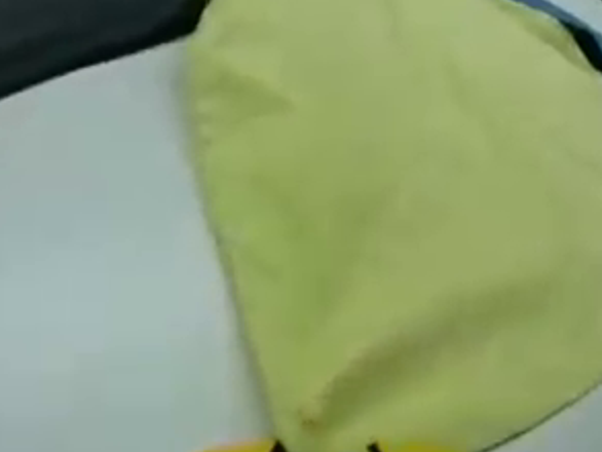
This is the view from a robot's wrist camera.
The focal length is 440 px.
Question: Can you tell how far the shirt located at (428, 187) is from the camera, in inches? Reply in plain English.
Answer: Approximately 7.4in.

Question: depth from camera for pixel (103, 280)
Answer in inches. Reply in plain English.
Answer: 5.4in, roughly.

Question: I need to know: is pixel (510, 210) nearer the camera than pixel (313, 438) is? (Y/N)
Answer: N

